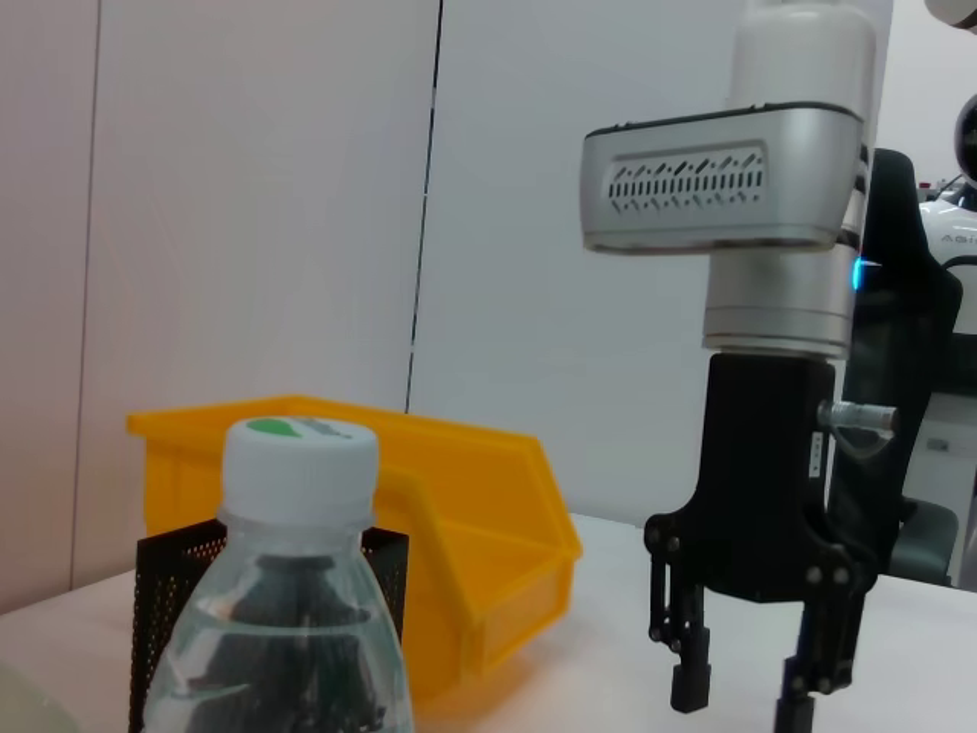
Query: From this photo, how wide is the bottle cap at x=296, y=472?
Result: 1.2 in
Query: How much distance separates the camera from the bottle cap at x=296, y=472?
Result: 7.1 in
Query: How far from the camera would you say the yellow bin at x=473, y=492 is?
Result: 21.4 in
